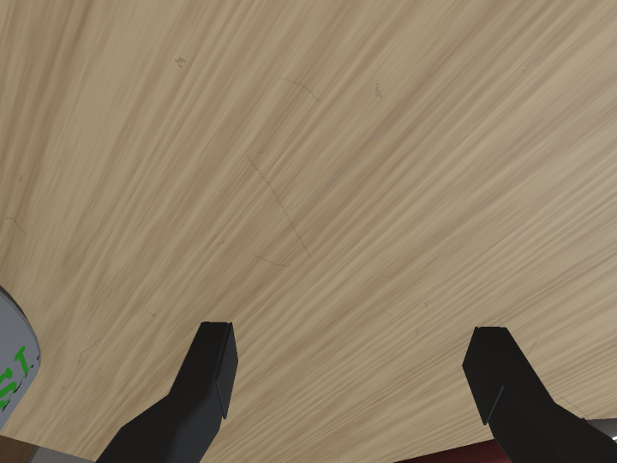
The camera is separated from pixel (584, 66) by 65 millimetres.
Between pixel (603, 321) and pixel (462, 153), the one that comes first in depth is pixel (462, 153).
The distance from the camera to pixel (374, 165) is 76 millimetres.
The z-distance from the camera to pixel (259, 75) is 66 millimetres.
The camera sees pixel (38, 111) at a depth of 70 millimetres.
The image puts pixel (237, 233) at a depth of 86 millimetres.
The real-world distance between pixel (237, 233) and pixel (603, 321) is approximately 99 millimetres.
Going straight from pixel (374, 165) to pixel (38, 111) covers 64 millimetres.
